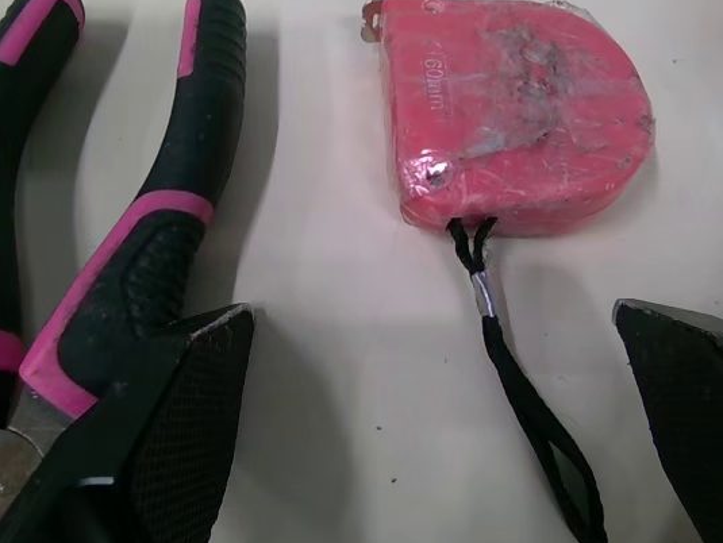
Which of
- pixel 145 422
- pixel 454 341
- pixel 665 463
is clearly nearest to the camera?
pixel 145 422

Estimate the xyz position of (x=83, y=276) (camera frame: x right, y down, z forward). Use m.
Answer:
(-0.047, 0.001, 0.092)

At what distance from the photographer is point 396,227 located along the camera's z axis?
118 mm

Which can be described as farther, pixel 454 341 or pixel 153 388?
pixel 454 341

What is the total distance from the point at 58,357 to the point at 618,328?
10.1cm

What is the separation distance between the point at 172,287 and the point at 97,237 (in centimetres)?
2.8

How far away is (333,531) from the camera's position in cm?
9.1

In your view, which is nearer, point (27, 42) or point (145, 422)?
point (145, 422)

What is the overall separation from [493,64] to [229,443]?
0.094 m

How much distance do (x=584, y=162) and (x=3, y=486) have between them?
0.114 metres

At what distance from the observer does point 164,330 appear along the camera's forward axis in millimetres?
86

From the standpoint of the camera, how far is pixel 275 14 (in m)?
0.144

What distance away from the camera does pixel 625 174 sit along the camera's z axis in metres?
0.104

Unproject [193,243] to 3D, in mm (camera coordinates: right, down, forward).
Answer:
(-31, -5, 100)

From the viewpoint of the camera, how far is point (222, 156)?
0.354 feet

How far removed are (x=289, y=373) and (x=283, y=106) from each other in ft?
0.220

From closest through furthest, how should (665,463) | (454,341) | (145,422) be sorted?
(145,422) → (665,463) → (454,341)

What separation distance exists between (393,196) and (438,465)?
5.9cm

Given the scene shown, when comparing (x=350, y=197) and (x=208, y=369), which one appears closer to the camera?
(x=208, y=369)

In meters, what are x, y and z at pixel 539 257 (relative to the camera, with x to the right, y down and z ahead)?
(0.040, -0.003, 0.116)

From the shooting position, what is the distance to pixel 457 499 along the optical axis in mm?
94

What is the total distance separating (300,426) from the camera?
0.098m

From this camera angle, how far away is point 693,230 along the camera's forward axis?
122 mm
